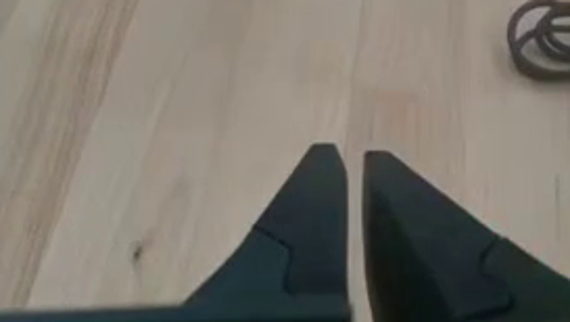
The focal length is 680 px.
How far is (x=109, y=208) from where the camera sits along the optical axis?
24.1 centimetres

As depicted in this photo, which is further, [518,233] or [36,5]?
[36,5]

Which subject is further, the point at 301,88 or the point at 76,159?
the point at 301,88

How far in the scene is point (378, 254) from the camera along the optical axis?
9.1cm

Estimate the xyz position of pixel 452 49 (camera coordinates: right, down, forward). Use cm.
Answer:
(7.2, -4.8, 28.6)

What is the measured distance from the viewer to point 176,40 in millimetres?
277

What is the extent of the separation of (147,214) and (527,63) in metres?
0.16

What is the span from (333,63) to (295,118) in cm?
3.1

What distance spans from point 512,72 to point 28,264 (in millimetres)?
201

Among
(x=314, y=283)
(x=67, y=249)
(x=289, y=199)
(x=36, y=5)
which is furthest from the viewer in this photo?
(x=36, y=5)

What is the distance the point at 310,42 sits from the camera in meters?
0.28

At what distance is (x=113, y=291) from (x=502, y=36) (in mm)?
190

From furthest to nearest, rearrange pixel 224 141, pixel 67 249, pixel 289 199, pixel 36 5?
1. pixel 36 5
2. pixel 224 141
3. pixel 67 249
4. pixel 289 199

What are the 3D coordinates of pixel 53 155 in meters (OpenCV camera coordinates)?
(-0.083, -0.002, 0.249)

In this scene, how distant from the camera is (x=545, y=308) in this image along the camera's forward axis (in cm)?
6.3

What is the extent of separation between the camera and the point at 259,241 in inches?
2.94

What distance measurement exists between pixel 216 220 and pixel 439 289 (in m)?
0.18

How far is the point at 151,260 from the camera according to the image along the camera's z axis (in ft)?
0.77

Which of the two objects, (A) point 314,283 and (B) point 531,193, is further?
(B) point 531,193

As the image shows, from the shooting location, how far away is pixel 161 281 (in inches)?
9.10

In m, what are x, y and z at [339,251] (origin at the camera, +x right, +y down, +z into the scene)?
(0.006, 0.009, 0.073)

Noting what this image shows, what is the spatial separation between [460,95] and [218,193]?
0.11m

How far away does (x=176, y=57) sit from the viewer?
273mm
